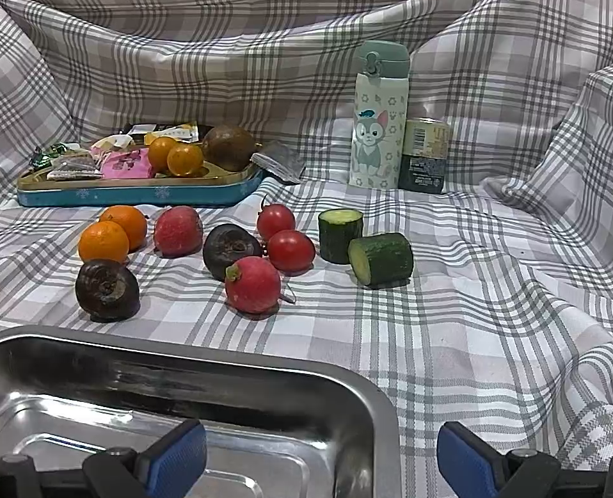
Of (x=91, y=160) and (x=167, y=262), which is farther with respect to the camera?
(x=91, y=160)

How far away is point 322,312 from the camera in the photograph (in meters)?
0.32

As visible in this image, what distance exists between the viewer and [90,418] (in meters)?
0.24

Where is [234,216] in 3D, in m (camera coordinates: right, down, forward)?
(-0.068, -0.032, 0.453)

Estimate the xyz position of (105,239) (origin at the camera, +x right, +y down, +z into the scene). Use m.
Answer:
(-0.155, -0.011, 0.348)

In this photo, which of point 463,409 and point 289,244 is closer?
point 463,409

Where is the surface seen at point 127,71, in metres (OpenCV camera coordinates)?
(-0.258, -0.262, 0.626)

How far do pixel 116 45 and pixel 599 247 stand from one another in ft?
2.15

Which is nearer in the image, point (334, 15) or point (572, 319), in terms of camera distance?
point (572, 319)

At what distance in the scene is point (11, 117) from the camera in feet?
1.86

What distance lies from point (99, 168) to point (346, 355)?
39.6 cm

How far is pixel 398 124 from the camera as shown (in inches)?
22.11

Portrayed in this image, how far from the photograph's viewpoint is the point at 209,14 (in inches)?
24.64

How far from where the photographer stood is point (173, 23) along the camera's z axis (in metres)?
0.64

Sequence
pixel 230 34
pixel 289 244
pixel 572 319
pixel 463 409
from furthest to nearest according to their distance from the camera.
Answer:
pixel 230 34 > pixel 289 244 > pixel 572 319 > pixel 463 409

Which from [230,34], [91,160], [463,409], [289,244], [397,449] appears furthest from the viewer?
[230,34]

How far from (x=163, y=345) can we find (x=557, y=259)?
0.36m

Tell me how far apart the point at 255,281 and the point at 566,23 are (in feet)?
1.71

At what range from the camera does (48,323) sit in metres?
0.29

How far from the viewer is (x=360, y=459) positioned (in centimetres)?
20.4

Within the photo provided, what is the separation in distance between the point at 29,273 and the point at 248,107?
417 mm

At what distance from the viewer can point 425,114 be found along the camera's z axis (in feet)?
1.98

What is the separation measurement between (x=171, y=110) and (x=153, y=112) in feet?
0.09
